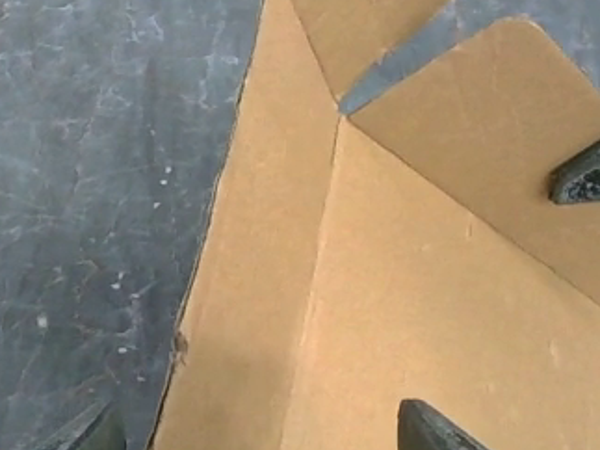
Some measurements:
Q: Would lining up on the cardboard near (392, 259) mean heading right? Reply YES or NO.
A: YES
